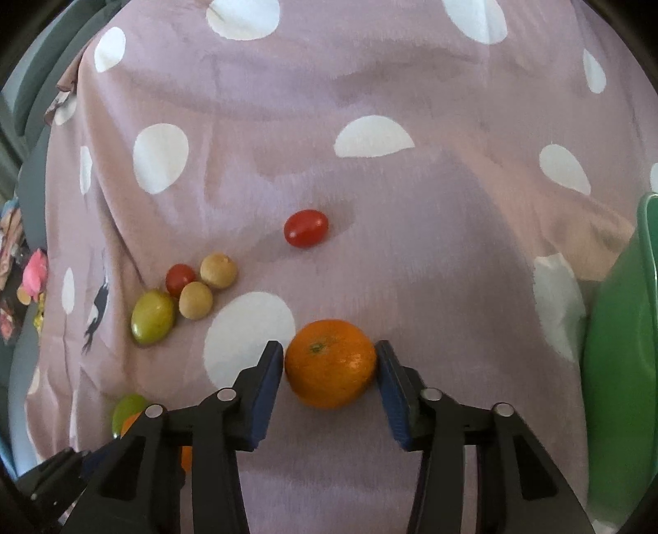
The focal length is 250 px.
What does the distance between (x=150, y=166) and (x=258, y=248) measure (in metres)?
0.138

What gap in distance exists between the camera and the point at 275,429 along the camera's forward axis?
116 millimetres

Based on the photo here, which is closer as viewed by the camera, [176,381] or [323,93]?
[176,381]

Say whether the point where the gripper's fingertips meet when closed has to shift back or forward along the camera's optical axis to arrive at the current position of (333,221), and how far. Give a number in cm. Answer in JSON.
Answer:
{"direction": "forward", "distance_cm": 4.3}

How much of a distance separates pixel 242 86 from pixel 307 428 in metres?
0.261

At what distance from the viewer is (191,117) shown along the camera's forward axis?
0.573 feet

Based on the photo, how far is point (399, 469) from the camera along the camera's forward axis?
0.295ft

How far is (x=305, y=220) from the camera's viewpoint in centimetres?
16.0

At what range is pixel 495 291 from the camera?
0.104 meters

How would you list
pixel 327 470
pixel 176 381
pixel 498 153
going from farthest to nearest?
pixel 498 153 > pixel 176 381 > pixel 327 470

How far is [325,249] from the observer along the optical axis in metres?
0.168

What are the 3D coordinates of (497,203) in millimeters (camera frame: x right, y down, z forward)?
(94, -43, 113)

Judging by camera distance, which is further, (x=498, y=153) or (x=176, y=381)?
(x=498, y=153)

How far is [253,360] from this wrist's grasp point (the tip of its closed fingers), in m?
0.048

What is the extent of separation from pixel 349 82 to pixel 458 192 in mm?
131

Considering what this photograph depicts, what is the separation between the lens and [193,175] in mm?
181

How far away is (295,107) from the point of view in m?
0.183

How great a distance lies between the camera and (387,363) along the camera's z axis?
97 mm

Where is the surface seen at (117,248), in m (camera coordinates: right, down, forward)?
(-0.184, -0.028, 0.165)

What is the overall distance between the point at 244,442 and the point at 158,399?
130mm

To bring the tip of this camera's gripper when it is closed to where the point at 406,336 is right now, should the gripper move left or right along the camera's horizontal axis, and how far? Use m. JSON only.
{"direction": "right", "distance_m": 0.039}

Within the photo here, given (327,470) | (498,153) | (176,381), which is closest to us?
(327,470)

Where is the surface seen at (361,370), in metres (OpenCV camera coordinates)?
(0.013, 0.035, 0.095)

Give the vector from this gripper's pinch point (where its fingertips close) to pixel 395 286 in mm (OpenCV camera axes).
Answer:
(37, -33, 11)

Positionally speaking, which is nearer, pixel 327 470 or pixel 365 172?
pixel 327 470

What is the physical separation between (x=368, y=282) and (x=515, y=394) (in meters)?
0.102

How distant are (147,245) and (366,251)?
18.3 cm
